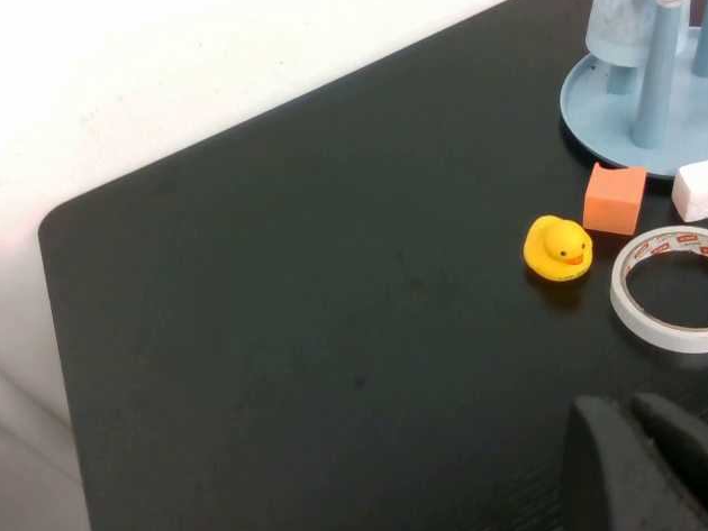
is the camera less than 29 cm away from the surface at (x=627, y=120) no
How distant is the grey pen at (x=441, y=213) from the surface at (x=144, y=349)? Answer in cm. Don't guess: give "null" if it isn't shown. null
